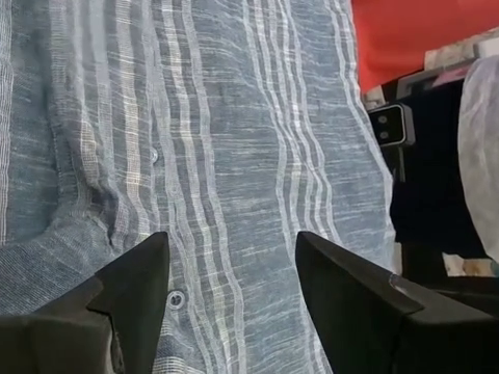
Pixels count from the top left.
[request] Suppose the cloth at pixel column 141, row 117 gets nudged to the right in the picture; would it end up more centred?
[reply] yes
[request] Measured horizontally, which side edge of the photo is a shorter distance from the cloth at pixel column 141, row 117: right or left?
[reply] left
